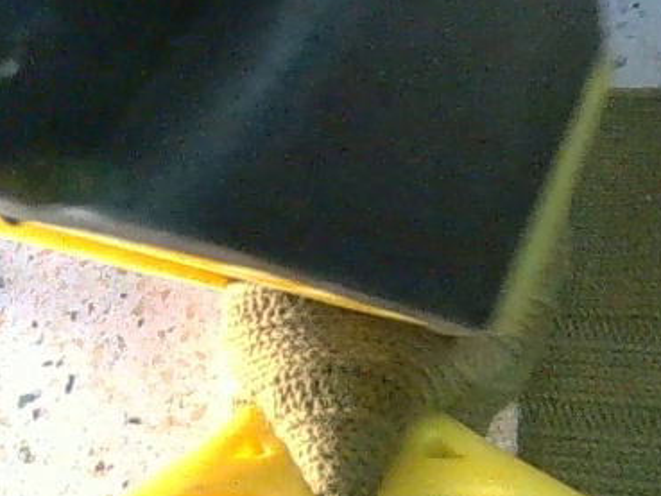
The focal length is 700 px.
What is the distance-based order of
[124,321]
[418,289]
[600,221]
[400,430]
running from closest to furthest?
[418,289] → [400,430] → [600,221] → [124,321]

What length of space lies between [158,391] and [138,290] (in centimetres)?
2.3

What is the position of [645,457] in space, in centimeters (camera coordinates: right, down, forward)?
(4.6, 3.0, 10.3)

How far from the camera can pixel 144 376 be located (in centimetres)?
14.0

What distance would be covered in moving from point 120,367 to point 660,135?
11.1 cm

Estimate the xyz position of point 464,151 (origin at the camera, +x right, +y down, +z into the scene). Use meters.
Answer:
(0.013, -0.009, 0.065)

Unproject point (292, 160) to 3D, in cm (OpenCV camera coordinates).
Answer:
(-0.3, -0.6, 4.8)

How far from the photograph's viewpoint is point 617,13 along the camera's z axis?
0.134 m

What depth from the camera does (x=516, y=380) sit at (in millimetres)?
111

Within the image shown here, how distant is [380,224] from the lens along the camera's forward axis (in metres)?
0.057

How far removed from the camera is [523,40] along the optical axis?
0.232ft

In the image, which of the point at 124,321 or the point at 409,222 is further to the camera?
the point at 124,321

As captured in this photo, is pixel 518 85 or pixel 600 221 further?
pixel 600 221

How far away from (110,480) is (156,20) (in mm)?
108

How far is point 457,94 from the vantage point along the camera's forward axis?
6.3 centimetres

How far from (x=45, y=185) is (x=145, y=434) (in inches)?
3.97

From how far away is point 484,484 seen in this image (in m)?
0.074

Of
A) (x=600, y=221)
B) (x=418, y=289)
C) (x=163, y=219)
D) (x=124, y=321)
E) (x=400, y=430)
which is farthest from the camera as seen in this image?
(x=124, y=321)

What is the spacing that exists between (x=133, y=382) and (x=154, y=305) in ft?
0.052

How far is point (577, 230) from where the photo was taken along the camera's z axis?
11.9cm

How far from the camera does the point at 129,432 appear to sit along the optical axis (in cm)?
13.6
